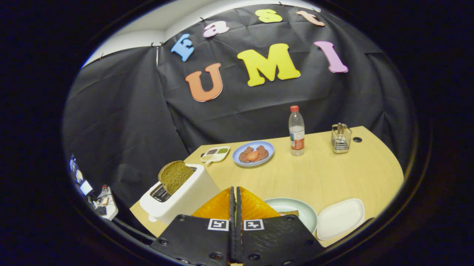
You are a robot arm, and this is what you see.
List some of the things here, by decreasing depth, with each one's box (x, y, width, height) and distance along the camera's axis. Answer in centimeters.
orange letter: [185, 63, 38, 39]; 85.6 cm
blue plate: [232, 141, 42, 26]; 60.6 cm
yellow letter: [237, 43, 64, 43]; 58.6 cm
brown food piece: [253, 149, 16, 13]; 54.0 cm
plastic bottle: [288, 106, 16, 50]; 42.9 cm
white toaster: [140, 164, 80, 61]; 24.7 cm
bread slice: [158, 161, 36, 34]; 23.6 cm
light green plate: [264, 198, 53, 37]; 23.0 cm

